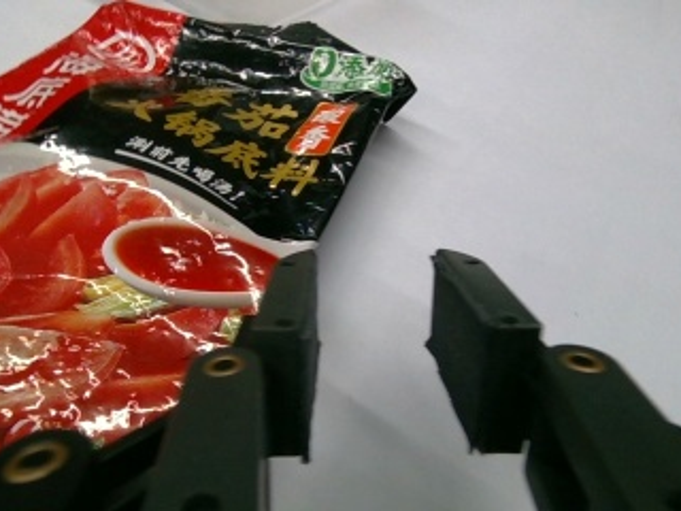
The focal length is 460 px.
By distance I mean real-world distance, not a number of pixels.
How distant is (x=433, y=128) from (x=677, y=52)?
0.178 m

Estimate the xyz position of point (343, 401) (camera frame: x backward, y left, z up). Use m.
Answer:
(-0.134, -0.001, -0.042)

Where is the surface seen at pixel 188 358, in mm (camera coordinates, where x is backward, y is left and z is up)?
(-107, 36, -24)

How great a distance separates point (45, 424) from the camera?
0.300 ft

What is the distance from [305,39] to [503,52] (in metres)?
0.128

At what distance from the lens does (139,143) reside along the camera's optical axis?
143 millimetres

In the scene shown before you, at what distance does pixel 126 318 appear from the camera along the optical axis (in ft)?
0.364

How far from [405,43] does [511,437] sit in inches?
9.42

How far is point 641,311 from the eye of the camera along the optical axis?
0.519 ft

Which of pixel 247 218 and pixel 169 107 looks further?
pixel 169 107

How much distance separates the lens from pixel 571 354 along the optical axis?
0.071 m

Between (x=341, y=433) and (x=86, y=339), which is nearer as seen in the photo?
(x=86, y=339)

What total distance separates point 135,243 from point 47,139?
0.158 ft

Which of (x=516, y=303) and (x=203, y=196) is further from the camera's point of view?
(x=203, y=196)

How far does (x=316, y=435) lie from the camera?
5.01 inches

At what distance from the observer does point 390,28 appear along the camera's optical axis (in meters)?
0.274

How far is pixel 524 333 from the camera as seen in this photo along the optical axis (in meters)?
0.073

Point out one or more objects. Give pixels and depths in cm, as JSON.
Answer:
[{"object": "white table", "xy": [577, 137], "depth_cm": 21.8}]
